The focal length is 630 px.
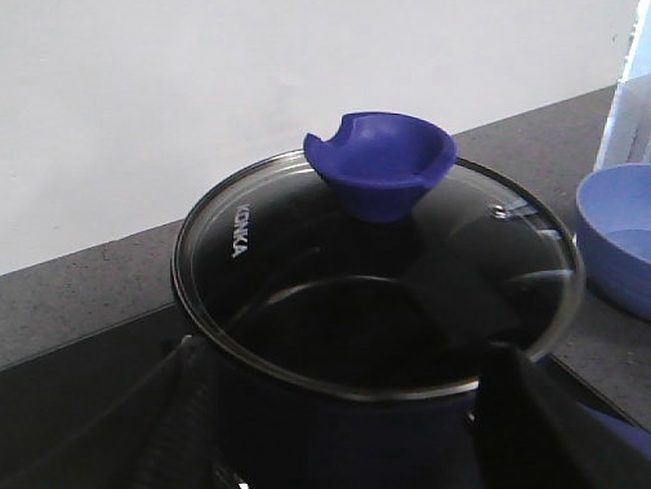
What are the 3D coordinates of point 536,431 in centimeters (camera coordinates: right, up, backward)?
(2.8, -2.4, -8.5)

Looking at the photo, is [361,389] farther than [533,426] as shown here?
Yes

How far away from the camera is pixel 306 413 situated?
0.212 meters

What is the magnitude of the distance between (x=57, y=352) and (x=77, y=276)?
74mm

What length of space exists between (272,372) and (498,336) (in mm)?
89

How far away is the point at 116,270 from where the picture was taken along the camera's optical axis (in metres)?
0.483

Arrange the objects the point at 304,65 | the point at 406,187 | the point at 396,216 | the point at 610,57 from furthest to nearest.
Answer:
the point at 610,57 → the point at 304,65 → the point at 396,216 → the point at 406,187

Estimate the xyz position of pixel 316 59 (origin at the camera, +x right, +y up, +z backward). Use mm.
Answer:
(-8, 155, -527)

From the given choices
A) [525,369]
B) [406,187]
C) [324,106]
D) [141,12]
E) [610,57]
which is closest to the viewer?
[525,369]

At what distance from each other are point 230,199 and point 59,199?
0.773ft

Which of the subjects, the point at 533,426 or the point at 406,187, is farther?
the point at 406,187

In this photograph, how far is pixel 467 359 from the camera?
23.8 cm

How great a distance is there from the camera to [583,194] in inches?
18.56

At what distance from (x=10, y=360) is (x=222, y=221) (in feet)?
0.716

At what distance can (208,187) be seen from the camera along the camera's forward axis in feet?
1.768

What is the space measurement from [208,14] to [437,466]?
0.355 meters

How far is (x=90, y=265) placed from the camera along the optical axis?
48.7 cm

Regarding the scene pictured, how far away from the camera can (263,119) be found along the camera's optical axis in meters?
0.530

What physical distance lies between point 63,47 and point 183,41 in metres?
0.081

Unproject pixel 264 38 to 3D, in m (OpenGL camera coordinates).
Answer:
(-0.047, 0.161, -0.490)

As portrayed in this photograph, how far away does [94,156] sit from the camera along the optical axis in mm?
469

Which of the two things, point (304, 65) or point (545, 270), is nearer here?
point (545, 270)

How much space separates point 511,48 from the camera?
654mm
